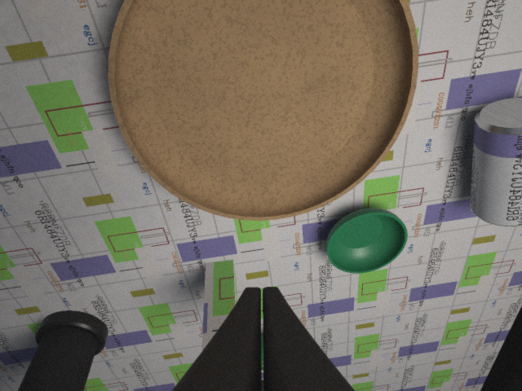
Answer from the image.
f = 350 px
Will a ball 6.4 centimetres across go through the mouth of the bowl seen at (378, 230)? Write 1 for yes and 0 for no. 1
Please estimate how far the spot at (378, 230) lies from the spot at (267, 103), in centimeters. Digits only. 22.0
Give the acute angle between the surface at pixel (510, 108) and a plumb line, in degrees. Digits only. 0
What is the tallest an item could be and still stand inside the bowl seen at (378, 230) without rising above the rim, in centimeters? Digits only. 2.3
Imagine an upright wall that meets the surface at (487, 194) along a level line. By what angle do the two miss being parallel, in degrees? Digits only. 25
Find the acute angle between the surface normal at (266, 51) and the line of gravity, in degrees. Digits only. 0
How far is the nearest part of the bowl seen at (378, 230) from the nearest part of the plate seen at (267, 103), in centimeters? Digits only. 3.7
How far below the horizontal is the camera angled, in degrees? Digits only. 55
